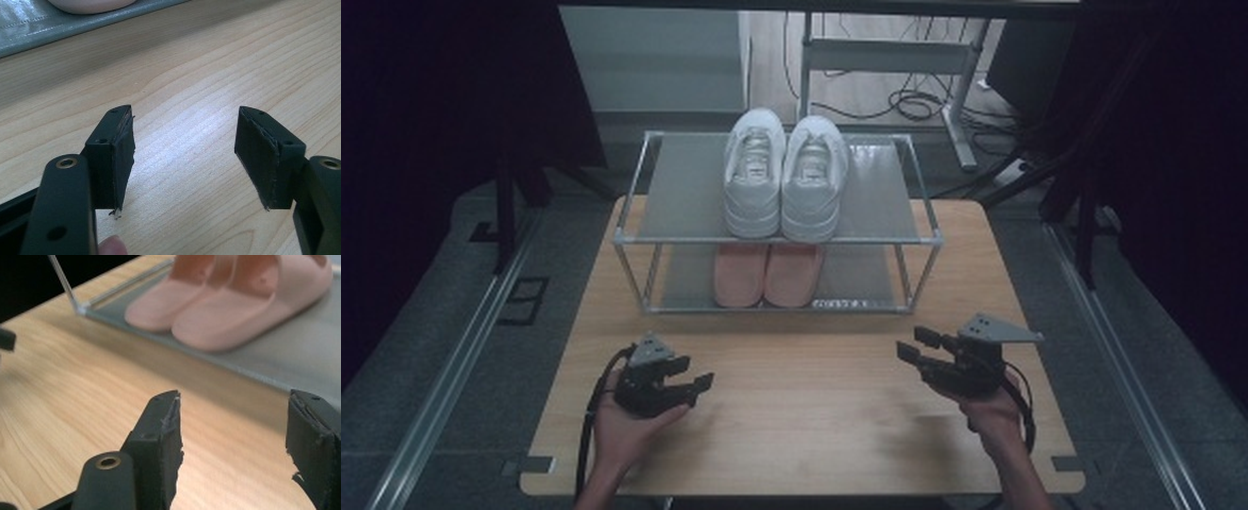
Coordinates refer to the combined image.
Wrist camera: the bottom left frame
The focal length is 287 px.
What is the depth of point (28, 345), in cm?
42.2
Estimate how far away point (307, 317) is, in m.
0.353
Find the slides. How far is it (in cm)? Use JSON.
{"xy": [228, 290], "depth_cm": 37.5}
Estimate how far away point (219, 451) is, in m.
0.237
